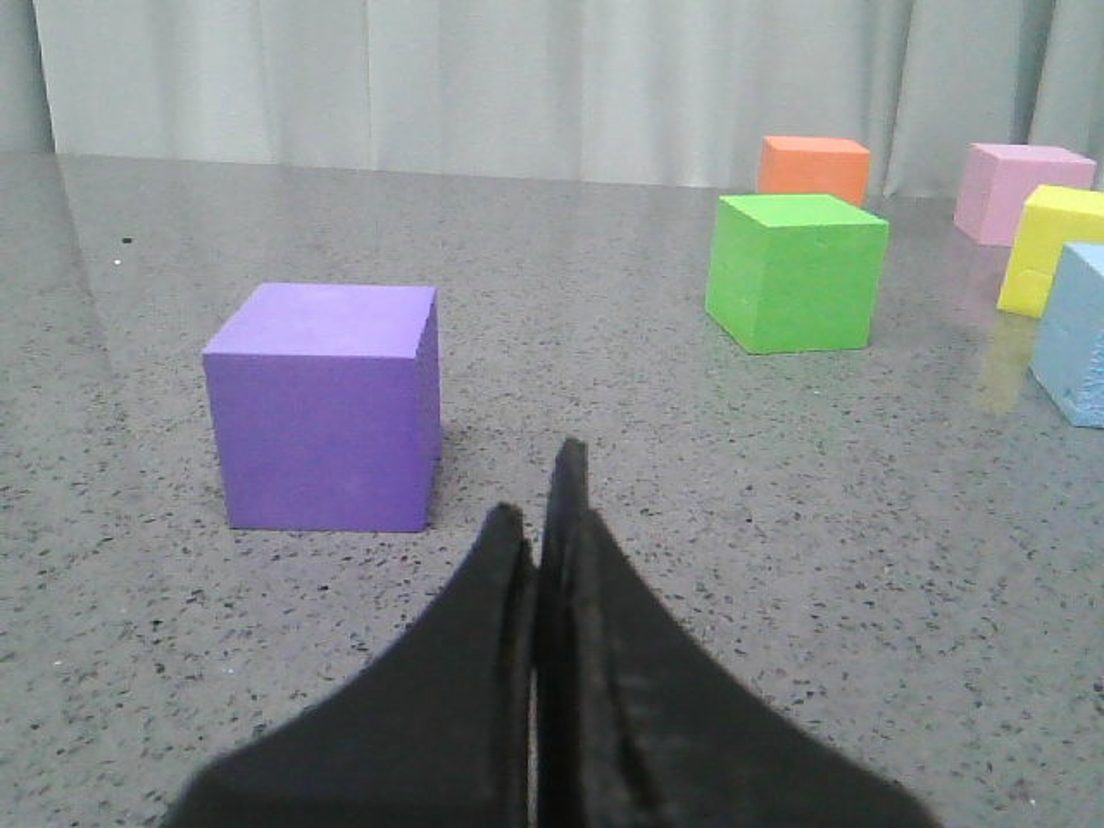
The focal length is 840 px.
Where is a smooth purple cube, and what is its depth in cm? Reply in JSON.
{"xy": [325, 406], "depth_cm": 24.3}
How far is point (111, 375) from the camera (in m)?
0.358
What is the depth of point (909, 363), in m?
0.397
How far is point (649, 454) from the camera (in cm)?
31.1
